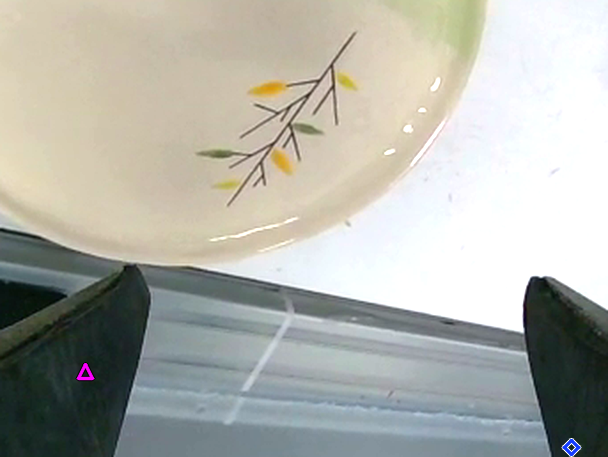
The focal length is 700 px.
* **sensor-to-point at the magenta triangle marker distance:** 12.2 cm
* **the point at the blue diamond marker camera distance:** 11.4 cm
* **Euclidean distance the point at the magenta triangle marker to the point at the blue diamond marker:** 8.3 cm
